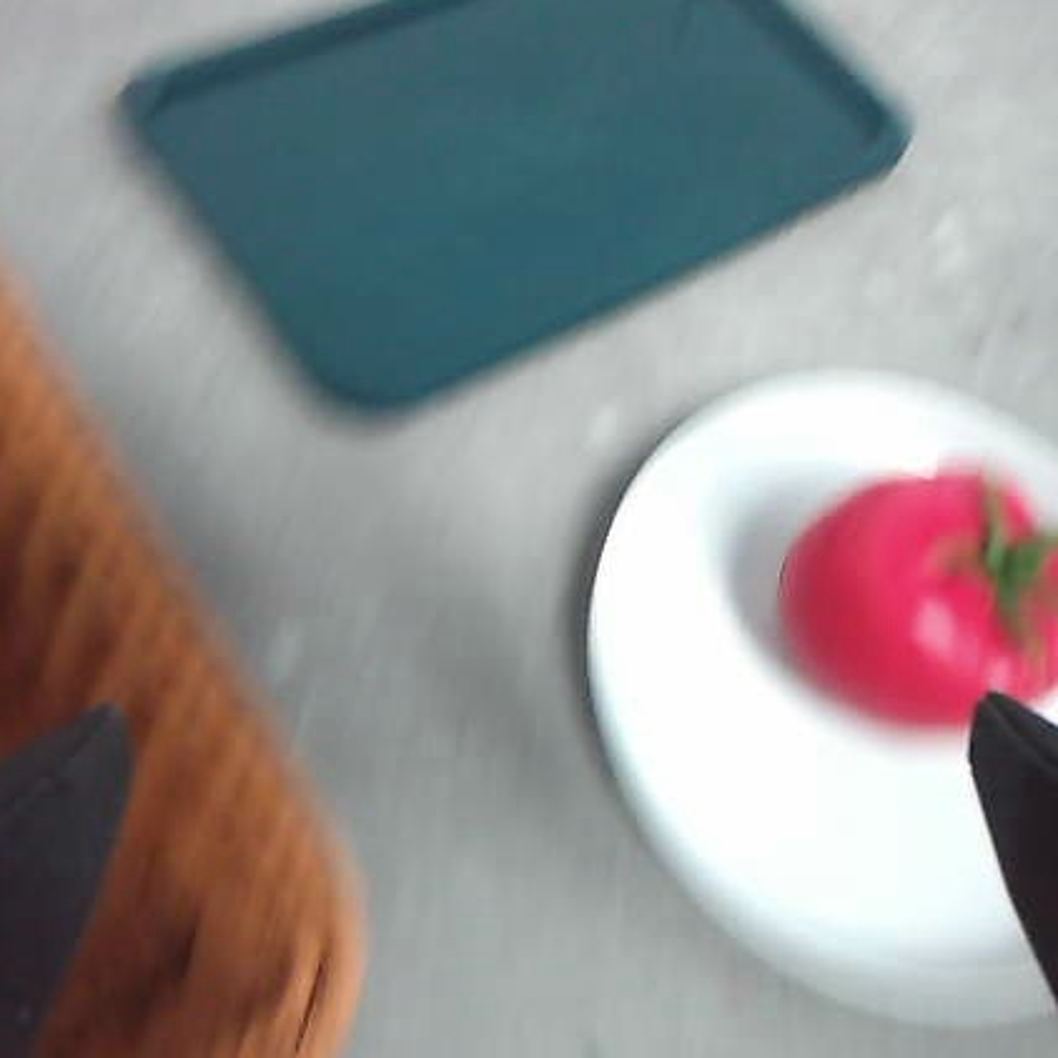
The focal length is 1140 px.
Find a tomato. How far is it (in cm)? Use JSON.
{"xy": [936, 597], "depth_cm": 28.5}
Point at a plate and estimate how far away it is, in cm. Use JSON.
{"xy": [688, 685], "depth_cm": 33.1}
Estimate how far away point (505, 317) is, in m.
0.382
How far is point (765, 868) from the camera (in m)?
0.310
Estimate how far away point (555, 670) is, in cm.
33.0
